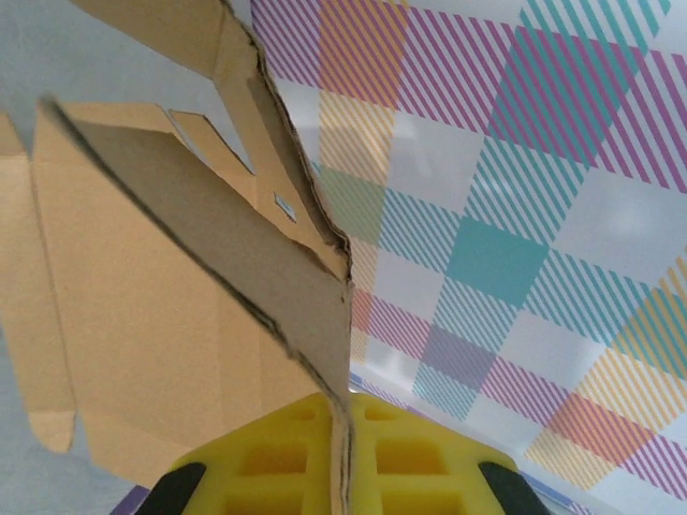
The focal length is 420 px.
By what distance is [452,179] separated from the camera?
1.345 ft

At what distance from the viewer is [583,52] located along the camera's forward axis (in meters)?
0.294

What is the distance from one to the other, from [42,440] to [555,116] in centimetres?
54.4

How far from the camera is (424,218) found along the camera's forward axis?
1.494ft

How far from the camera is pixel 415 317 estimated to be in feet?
1.826

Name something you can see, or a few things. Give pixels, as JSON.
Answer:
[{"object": "paper box", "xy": [183, 268]}]

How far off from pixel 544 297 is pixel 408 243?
0.154 metres

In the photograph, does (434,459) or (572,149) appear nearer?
(434,459)

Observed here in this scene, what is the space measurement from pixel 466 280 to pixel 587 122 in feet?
0.678

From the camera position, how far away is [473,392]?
581 millimetres

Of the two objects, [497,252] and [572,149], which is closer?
[572,149]

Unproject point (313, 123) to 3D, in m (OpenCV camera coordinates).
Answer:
(-0.026, -0.148, 0.462)

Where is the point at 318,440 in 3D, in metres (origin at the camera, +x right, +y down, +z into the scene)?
(-0.003, 0.031, 0.071)

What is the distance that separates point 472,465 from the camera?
63 millimetres

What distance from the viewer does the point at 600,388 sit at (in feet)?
1.496

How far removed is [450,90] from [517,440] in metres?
0.486

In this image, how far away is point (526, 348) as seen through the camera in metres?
0.482

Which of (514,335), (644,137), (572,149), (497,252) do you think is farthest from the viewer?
(514,335)
